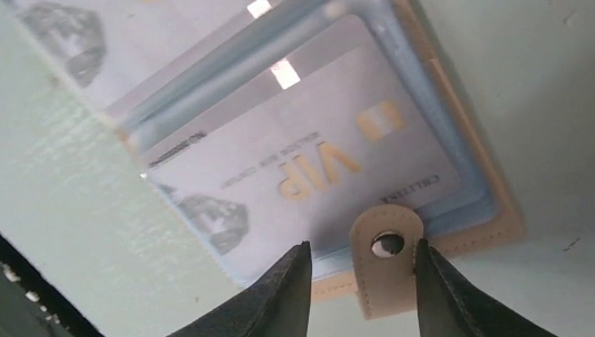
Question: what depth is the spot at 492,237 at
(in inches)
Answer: 5.4 in

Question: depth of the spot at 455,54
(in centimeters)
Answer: 11.8 cm

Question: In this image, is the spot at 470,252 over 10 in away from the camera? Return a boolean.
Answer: false

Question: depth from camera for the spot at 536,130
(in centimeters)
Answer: 11.8 cm

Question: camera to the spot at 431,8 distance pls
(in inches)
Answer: 4.5 in

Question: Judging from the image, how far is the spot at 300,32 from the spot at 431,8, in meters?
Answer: 0.032 m

